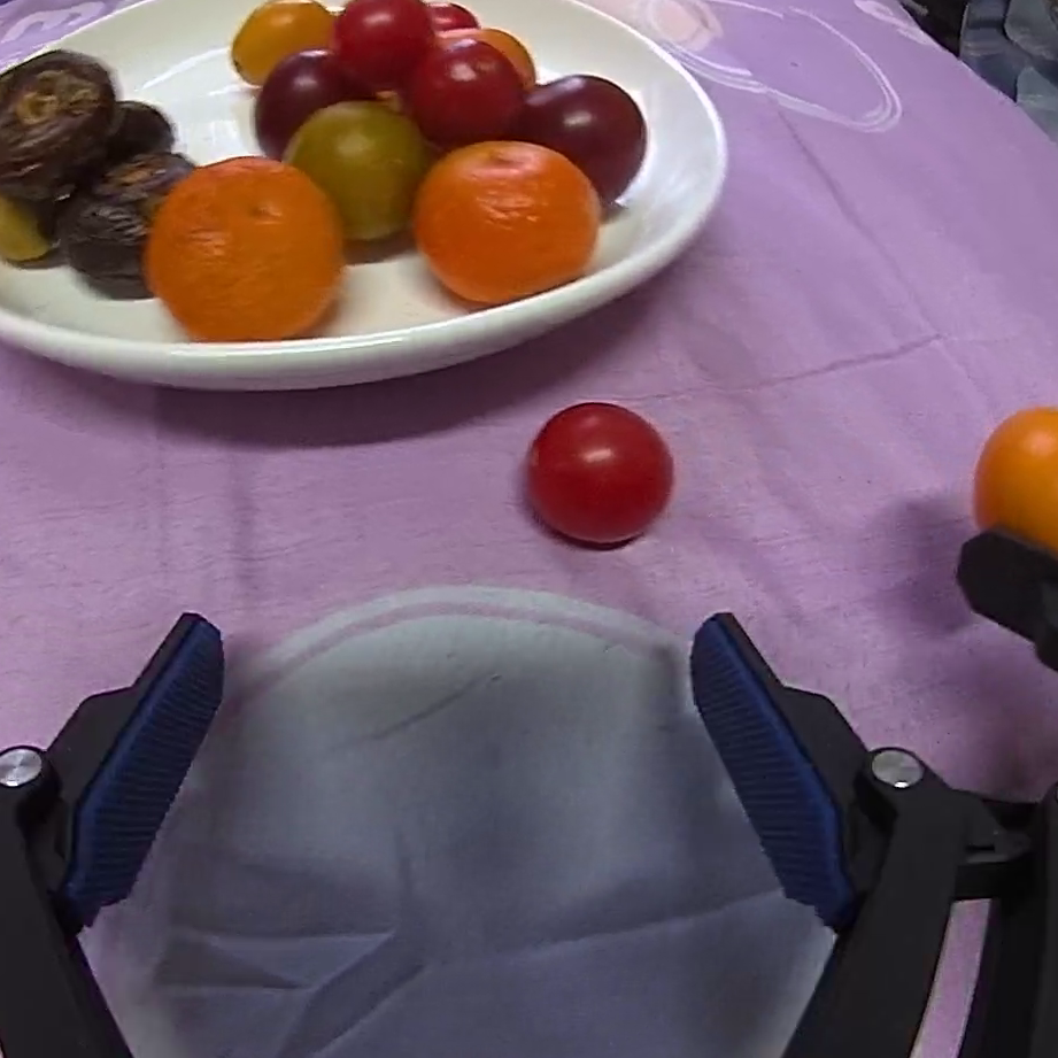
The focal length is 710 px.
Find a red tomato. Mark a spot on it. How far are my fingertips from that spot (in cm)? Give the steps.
Where the fingertips would meet: pixel (453, 625), depth ≈ 13.1 cm
Red tomato: pixel (602, 476), depth ≈ 13.3 cm
Forward = object depth − fingertip depth = 13.3 − 13.1 = 0.2 cm
Right of the fingertips ≈ 2.8 cm
Down from the fingertips ≈ -2.8 cm
Total distance = √(forward² + right² + down²) = √(0.2² + 2.8² + (-2.8)²) = 4.0 cm
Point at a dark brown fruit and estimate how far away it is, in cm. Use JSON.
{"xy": [47, 113], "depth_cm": 13.9}
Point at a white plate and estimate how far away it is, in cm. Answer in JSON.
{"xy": [207, 14], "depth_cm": 25.3}
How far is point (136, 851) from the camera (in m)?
0.074
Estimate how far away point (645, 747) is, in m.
0.121
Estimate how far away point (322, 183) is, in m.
0.159
